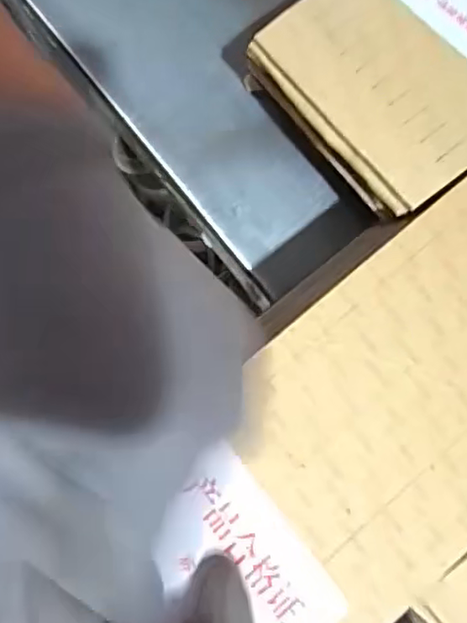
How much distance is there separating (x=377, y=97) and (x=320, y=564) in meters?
0.18

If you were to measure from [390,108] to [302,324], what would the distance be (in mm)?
100

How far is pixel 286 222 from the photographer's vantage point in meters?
0.30

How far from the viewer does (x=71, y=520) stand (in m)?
0.14

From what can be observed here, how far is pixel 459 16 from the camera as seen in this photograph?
0.25 metres

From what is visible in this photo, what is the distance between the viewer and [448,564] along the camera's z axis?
0.25 m

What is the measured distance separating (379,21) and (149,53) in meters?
0.12

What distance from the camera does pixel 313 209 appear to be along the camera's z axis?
30.4cm

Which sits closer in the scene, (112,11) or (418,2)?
(418,2)

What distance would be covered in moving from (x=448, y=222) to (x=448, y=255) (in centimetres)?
1.4

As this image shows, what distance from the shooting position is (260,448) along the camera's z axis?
0.775ft

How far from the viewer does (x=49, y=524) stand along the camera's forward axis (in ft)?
0.44

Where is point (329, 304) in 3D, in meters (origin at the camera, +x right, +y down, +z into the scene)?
(0.036, -0.005, 0.238)

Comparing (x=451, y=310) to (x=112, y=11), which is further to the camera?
(x=112, y=11)

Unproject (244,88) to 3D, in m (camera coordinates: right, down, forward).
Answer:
(0.006, -0.120, 0.300)

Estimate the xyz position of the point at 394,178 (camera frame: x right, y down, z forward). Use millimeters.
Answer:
(67, -57, 249)

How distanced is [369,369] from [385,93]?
0.12 metres

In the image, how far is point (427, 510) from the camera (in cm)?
24.7

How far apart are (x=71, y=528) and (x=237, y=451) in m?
0.10

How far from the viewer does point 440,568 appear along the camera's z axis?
0.25m

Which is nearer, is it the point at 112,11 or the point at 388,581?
the point at 388,581
